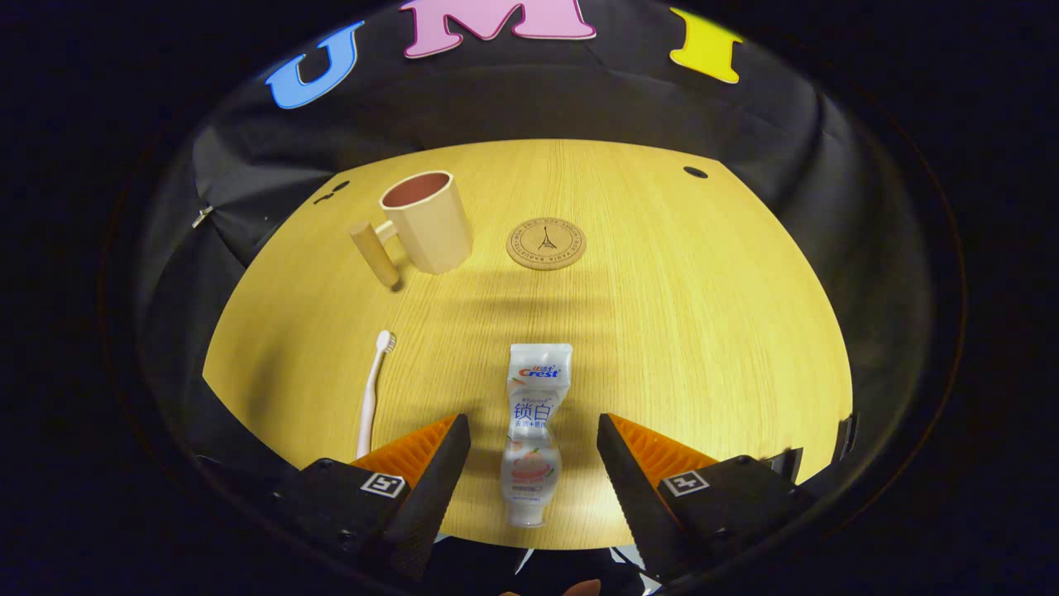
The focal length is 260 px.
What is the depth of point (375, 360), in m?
0.222
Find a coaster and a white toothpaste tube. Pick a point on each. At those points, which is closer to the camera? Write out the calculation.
Coaster: at (546, 242), depth ≈ 30.8 cm
White toothpaste tube: at (539, 369), depth ≈ 18.9 cm
Compare the depths: 18.9 < 30.8
Closer: white toothpaste tube
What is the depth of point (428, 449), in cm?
10.0
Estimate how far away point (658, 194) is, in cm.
37.5
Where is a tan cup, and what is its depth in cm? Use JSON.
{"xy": [420, 204], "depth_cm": 21.5}
